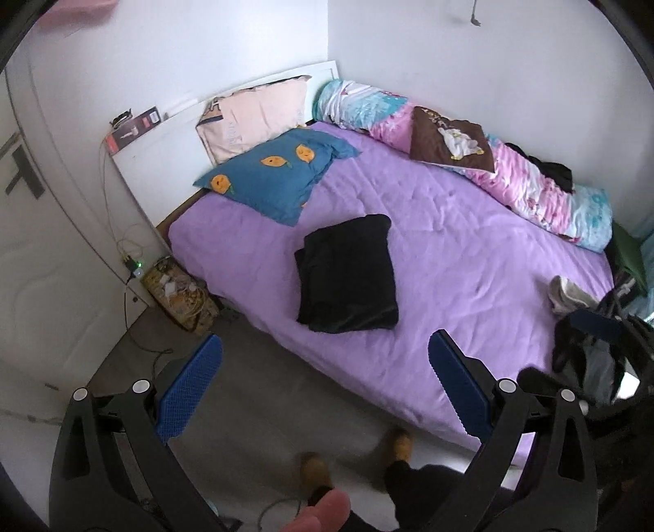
The point at (478, 264) from the black garment @ (348, 274), distance? Roughly is fine. Reply in plain English. Don't guess: give "none" if it isn't shown.
The real-world distance between the point at (478, 264) and the black garment @ (348, 274) is approximately 0.51m.

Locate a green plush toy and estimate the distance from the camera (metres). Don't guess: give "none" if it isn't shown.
none

Based on this photo, what's the distance between the point at (287, 143) and the cluttered box @ (180, 295)? Roughly is fine. Reply in plain English. Don't guess: give "none" if it isn't shown.
Between the point at (287, 143) and the cluttered box @ (180, 295), the distance is 0.84m.

distance from camera to the pink pillow @ (254, 119)? Roughly is fine. Reply in plain English. Don't guess: give "none" if it isn't shown.
The pink pillow @ (254, 119) has a depth from the camera of 0.96m.

Find a rolled patterned duvet. Give the pixel, then the depth in metres. Don't guess: give "none" if it isn't shown.
(521, 182), 0.93m

